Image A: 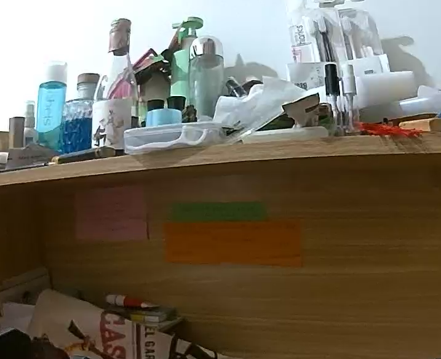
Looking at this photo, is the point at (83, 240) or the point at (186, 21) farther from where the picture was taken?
the point at (83, 240)
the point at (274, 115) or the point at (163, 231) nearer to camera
the point at (274, 115)
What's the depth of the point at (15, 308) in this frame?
52.2 cm
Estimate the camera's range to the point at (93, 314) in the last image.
46.9 cm
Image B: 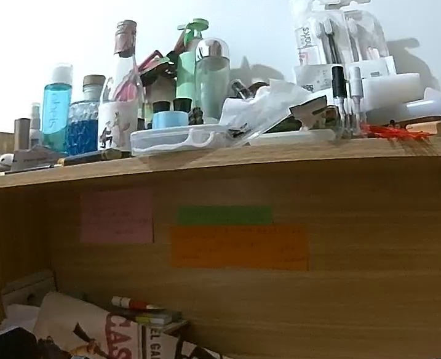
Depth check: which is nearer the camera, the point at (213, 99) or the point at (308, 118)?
the point at (308, 118)
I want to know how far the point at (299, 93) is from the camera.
36.4 cm
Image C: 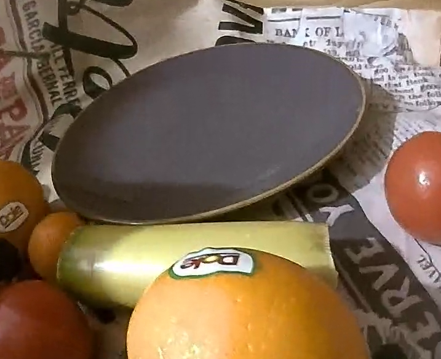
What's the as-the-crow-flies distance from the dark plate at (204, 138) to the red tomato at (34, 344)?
15.4 cm
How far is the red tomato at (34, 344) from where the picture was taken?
10.9 cm
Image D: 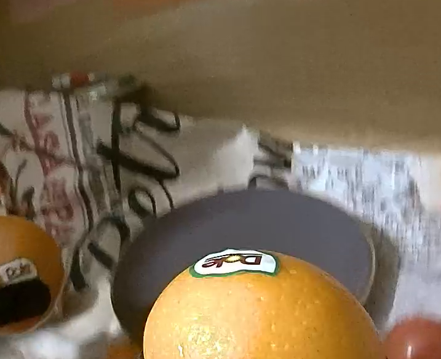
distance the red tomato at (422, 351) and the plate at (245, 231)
18.4 cm
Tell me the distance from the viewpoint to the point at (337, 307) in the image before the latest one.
7.2 cm
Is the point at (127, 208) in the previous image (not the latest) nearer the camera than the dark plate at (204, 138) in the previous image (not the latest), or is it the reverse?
the point at (127, 208) in the previous image (not the latest)
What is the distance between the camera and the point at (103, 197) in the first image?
60.8 cm
